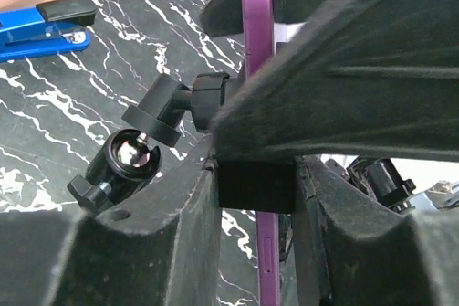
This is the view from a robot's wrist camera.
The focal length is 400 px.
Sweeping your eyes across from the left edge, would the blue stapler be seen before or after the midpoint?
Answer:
before
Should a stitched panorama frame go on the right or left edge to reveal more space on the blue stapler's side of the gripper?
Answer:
left
